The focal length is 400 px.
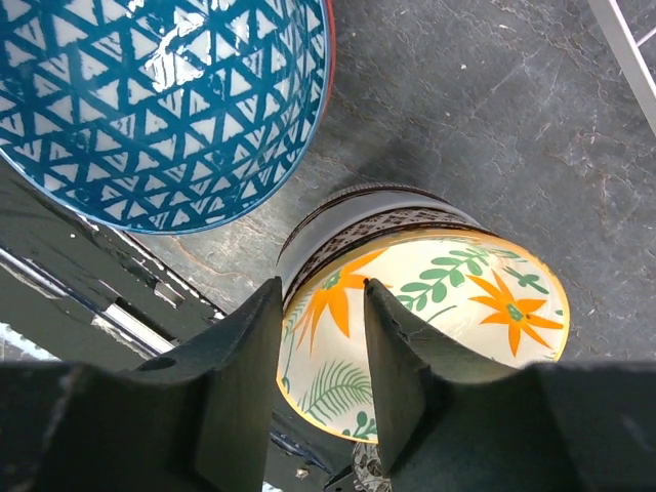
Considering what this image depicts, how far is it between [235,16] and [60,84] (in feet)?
0.23

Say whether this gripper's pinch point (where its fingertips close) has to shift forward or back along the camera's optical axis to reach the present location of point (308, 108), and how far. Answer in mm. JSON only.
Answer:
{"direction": "back", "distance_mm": 22}

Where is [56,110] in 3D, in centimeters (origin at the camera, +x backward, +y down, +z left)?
(-14.7, -5.1, 10.1)

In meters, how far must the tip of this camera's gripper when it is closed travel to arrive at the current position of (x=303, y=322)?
0.03

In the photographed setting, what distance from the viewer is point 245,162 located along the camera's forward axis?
0.517 feet

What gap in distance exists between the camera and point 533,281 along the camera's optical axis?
0.519 feet

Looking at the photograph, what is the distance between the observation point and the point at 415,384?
0.214 feet

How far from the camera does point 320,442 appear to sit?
35.1 centimetres

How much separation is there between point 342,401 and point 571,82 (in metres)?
0.22

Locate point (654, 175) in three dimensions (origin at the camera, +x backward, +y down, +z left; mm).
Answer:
(-257, -46, -212)

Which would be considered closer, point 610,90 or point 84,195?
point 84,195

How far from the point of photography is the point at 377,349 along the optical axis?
108 mm

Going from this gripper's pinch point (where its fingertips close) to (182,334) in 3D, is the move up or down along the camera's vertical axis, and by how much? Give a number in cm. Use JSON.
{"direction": "down", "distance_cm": 4.7}

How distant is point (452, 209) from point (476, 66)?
4.05 inches

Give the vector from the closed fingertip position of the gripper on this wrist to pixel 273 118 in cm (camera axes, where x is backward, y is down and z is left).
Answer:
(-0.7, -6.7, 2.0)

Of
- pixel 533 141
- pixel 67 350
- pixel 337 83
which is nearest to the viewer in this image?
pixel 337 83

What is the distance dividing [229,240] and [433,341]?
194 millimetres

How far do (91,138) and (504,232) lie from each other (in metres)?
0.24

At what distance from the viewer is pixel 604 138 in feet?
0.80

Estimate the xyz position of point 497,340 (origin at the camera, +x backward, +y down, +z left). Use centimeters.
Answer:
(-19.1, 4.5, -8.1)

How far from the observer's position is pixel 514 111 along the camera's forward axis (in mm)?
233

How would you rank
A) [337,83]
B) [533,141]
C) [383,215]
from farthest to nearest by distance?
[533,141] > [337,83] > [383,215]

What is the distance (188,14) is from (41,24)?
0.05 metres

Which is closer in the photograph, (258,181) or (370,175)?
(258,181)

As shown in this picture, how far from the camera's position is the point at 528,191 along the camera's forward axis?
0.843ft

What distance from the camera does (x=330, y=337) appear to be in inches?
7.72

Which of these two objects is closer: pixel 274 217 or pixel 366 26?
pixel 366 26
